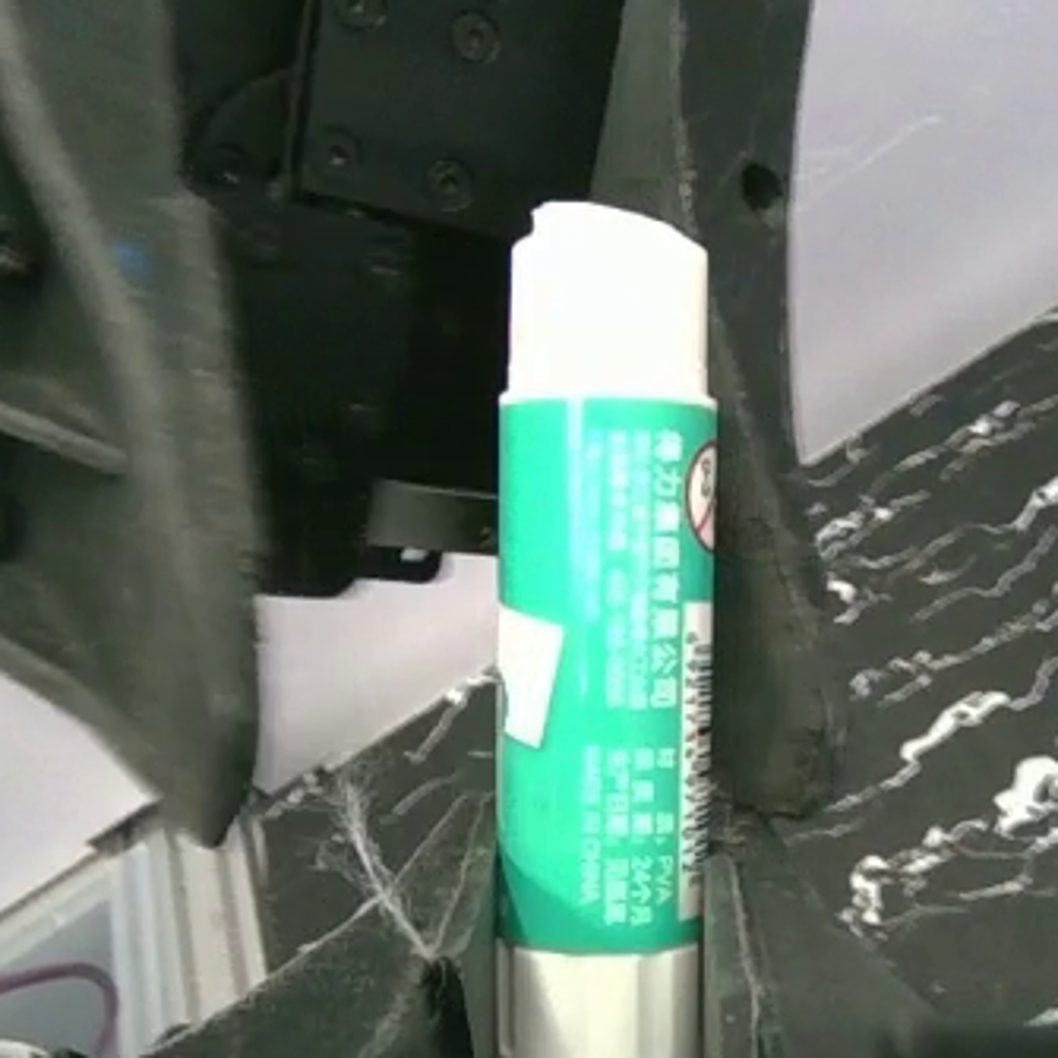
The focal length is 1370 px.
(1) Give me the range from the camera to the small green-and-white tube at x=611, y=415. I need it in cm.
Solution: The camera is 11.5 cm from the small green-and-white tube at x=611, y=415.
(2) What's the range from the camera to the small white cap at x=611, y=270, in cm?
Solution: It's about 11.6 cm away.
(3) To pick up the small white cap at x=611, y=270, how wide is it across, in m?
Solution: Looks like 0.017 m.
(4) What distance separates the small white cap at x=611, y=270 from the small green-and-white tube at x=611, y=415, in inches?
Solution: ~0.5 in
